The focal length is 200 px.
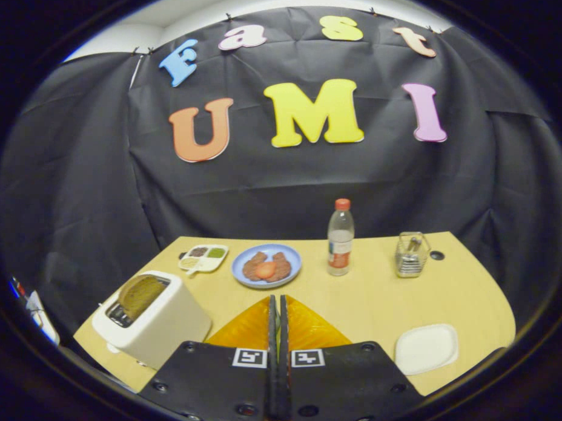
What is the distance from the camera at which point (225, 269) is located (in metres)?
0.58

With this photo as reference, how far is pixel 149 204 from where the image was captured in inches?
33.91

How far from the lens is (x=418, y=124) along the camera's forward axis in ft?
1.89

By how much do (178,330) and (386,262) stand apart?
0.57 meters

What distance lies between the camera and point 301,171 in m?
0.76

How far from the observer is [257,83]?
64.2 cm

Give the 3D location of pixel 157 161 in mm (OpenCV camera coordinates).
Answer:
(-602, -277, 780)

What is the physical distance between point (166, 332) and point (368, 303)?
1.382 feet

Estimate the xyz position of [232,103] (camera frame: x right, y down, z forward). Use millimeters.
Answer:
(-206, -524, 696)

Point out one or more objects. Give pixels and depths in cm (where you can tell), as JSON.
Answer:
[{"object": "blue plate", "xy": [265, 265], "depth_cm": 54.1}, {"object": "brown bread slice", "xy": [140, 295], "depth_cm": 22.2}, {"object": "white toaster", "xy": [150, 320], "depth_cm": 19.1}, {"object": "white tray", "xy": [426, 349]}]

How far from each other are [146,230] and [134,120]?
0.69 m

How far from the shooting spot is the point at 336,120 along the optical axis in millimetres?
663

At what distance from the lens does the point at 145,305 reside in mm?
219

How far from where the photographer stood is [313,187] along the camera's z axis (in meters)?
0.77

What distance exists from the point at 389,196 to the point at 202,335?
841mm

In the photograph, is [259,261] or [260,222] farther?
[260,222]

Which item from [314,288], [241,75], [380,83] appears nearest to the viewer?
[314,288]
